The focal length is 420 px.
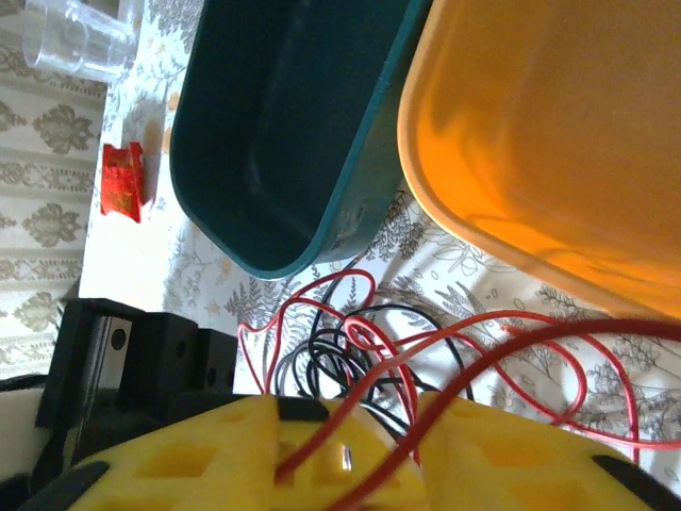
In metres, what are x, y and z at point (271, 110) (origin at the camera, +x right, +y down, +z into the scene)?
(-0.053, -0.108, 0.309)

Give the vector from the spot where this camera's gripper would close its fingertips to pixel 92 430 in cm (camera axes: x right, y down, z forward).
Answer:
(-6.7, 1.0, 1.4)

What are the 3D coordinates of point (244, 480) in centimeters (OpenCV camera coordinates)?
(-1.6, 3.6, 6.6)

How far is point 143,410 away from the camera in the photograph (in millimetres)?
122

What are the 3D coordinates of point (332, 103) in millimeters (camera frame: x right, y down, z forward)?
(-7, -100, 273)

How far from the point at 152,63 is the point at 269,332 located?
0.331 meters

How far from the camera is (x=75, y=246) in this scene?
641 millimetres

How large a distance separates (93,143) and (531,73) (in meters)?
0.623

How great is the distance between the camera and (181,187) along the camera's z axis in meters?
0.283

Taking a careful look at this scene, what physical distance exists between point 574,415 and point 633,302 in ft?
0.302

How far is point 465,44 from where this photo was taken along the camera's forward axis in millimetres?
171

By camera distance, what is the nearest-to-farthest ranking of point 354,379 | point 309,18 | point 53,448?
point 53,448 → point 354,379 → point 309,18

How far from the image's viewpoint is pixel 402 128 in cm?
16.6

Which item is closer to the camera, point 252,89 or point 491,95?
point 491,95

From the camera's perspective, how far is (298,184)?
294 mm

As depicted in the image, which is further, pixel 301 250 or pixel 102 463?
pixel 301 250

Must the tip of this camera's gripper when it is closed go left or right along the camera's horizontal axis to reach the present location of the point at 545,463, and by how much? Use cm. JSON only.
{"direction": "right", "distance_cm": 3.0}

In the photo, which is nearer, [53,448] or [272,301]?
[53,448]

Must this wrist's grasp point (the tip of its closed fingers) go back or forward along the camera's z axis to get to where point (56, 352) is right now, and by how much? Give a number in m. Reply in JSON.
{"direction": "forward", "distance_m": 0.021}

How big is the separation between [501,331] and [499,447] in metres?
0.145

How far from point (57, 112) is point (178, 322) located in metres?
0.584

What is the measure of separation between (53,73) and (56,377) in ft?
1.964

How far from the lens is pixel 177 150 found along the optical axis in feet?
0.936

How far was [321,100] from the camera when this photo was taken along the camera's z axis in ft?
0.917

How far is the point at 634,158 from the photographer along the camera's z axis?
169 millimetres

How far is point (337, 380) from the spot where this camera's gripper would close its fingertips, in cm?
18.2

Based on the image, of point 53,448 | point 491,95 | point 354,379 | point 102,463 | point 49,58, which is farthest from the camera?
point 49,58
